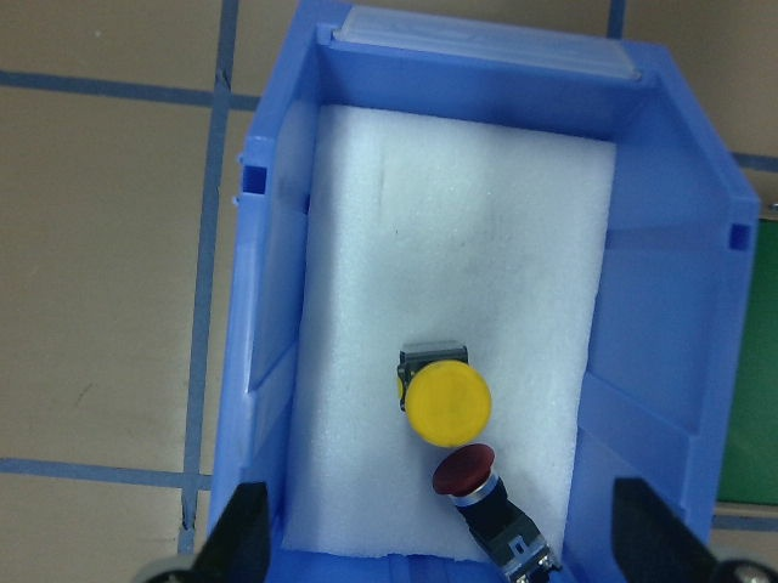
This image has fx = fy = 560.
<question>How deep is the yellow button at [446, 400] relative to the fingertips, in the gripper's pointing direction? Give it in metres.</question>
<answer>0.090 metres</answer>
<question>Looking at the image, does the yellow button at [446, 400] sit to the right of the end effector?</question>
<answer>Yes</answer>
